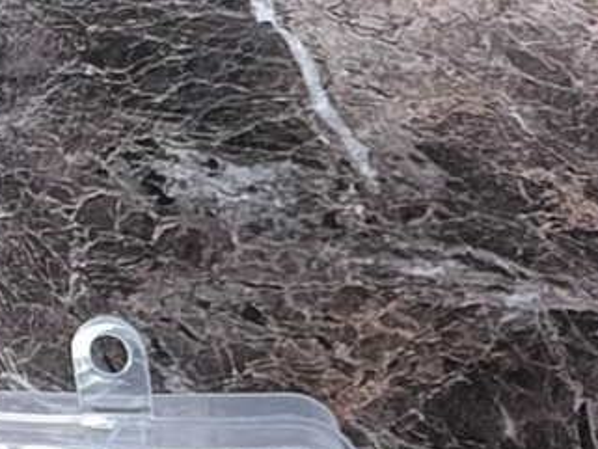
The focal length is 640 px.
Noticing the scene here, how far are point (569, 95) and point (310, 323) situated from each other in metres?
0.07

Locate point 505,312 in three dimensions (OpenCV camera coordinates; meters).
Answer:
(0.039, 0.017, 0.117)

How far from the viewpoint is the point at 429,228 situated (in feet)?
0.39

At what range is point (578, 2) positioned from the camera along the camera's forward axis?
0.12m

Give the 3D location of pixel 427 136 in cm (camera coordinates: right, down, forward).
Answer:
(2.5, -1.7, 12.2)

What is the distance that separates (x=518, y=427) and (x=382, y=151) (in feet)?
0.20

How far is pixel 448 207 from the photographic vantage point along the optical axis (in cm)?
12.0

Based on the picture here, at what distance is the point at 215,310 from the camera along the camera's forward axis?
0.12m

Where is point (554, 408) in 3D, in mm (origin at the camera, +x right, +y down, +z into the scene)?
(49, 35, 113)

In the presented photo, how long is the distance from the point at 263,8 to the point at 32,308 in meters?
0.08

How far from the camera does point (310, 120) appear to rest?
0.12 m

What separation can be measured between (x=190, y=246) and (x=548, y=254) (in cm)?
7.0

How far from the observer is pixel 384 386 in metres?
0.12

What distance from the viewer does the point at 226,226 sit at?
0.12 meters

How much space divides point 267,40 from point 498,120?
4.9 cm

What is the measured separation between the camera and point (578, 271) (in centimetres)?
11.6

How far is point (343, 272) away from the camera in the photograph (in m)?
0.12

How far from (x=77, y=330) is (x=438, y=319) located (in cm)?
7.4
